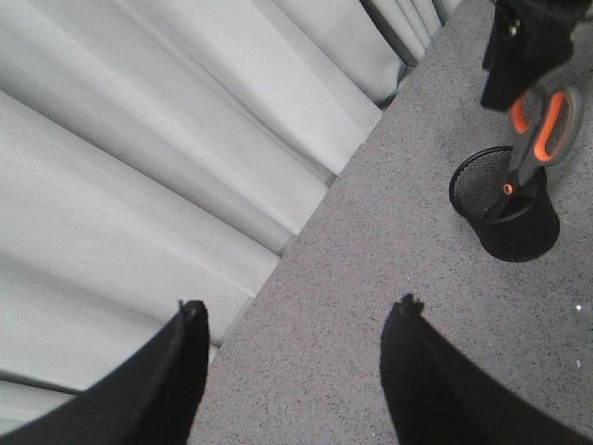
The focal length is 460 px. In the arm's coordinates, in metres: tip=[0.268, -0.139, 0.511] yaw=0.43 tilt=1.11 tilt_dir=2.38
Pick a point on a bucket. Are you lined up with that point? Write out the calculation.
Bucket: at (513, 233)
Going straight down, the gripper lands: below the image
Gap right in the image ≈ 0.027 m
Gap up in the image ≈ 0.199 m
Image right, in the arm's axes = (cos(yaw), sin(yaw)) = (cos(0.43), sin(0.43)) = (0.909, 0.417)
Image up, in the arm's axes = (-sin(yaw), cos(yaw)) = (-0.417, 0.909)
Move = gap right · image right + gap up · image up = 0.027 · (0.909, 0.417) + 0.199 · (-0.417, 0.909) = (-0.058, 0.192) m
Goal = tip + move = (0.268, -0.139) + (-0.058, 0.192) = (0.210, 0.053) m
Length of the move = √((-0.058)² + 0.192²) = 0.201 m
Lined up (within 0.02 m)? 0.201 ≥ 0.02, so no
